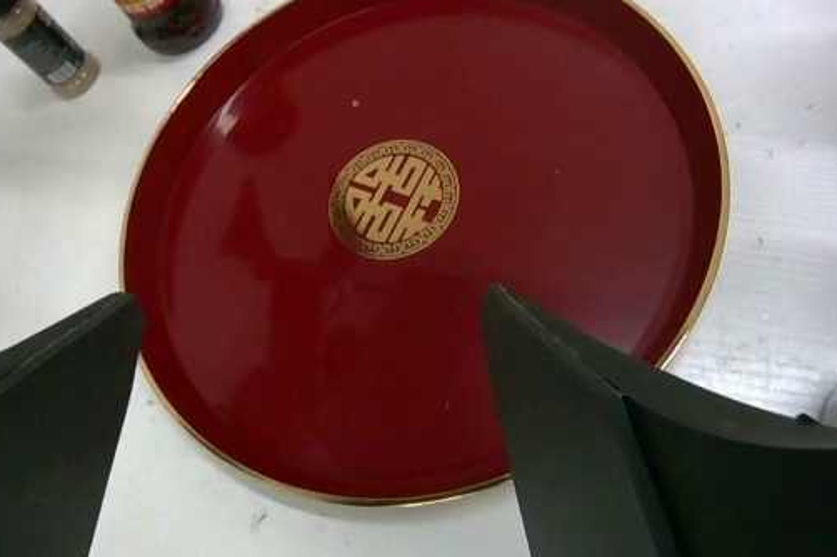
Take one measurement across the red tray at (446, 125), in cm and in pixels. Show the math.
Physical span ≈ 29.1 cm
Edge pixels: (168, 404), (670, 40)
Apparent span = √((670 - 168)² + (404 - 40)²) = 620 px
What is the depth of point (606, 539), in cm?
8.1
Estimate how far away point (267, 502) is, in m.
0.296
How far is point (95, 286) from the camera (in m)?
0.391
